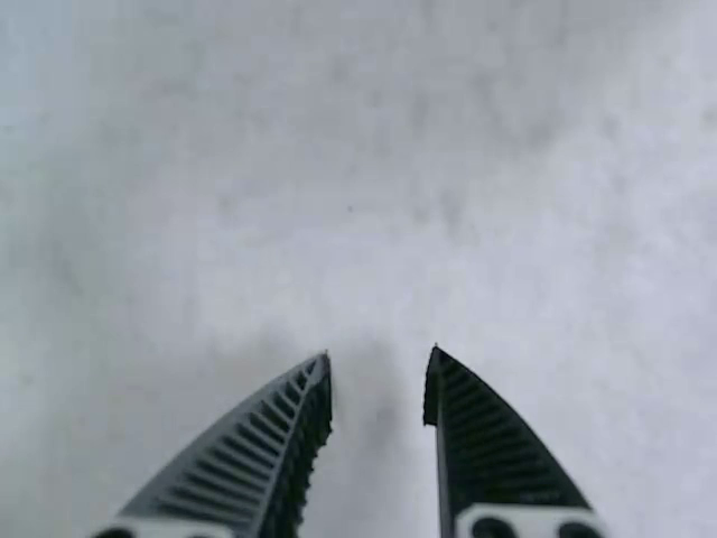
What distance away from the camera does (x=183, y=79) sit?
16.1 cm

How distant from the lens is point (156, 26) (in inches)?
6.45

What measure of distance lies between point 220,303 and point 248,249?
0.02m

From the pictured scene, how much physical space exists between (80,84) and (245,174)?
6.3cm

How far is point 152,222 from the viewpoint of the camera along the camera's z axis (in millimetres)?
157

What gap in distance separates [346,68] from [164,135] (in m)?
0.06

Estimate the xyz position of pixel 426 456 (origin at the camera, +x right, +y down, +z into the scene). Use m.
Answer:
(0.022, 0.055, 0.145)

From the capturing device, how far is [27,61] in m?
0.17

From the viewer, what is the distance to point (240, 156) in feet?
0.51

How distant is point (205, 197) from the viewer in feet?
0.51

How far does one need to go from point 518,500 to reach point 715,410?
0.306 feet

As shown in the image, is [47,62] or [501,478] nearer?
[501,478]

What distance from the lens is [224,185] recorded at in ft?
0.51

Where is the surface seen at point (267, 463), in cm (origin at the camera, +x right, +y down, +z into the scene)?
(-1.4, 3.6, 9.3)

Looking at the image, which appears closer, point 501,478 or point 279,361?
point 501,478

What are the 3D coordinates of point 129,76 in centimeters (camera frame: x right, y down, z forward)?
(-6.9, -5.9, 16.3)

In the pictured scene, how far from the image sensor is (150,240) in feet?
0.52

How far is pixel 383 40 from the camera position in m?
0.16

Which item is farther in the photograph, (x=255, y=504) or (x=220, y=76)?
(x=220, y=76)

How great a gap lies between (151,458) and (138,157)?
0.09m
